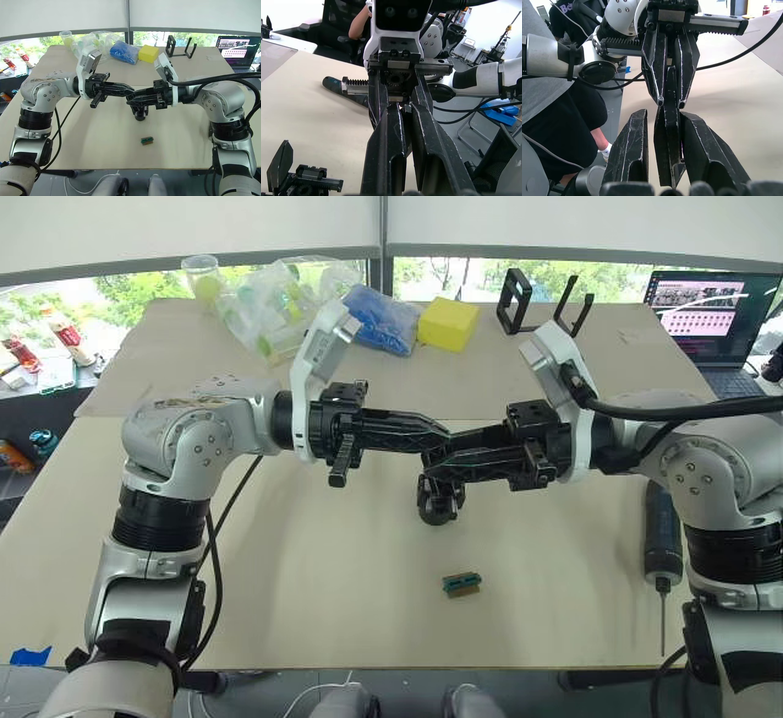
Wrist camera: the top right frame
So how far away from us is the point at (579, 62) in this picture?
Approx. 261 millimeters.
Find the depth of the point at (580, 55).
Approx. 260 millimeters.
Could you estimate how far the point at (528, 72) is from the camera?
Approx. 233 millimeters.
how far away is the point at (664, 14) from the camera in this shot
Approx. 119 millimeters.
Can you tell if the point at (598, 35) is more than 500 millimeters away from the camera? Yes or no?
No.
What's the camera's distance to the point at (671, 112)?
Approx. 87 millimeters.
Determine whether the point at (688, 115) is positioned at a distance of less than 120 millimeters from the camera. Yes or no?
Yes.
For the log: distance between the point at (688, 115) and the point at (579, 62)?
Approx. 238 millimeters.
